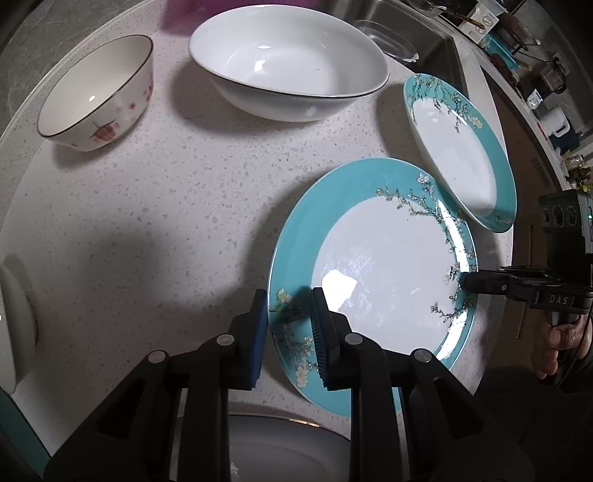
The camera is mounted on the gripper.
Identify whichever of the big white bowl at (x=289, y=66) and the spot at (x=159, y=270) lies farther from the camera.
big white bowl at (x=289, y=66)
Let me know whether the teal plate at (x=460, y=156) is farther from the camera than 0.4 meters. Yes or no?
No.
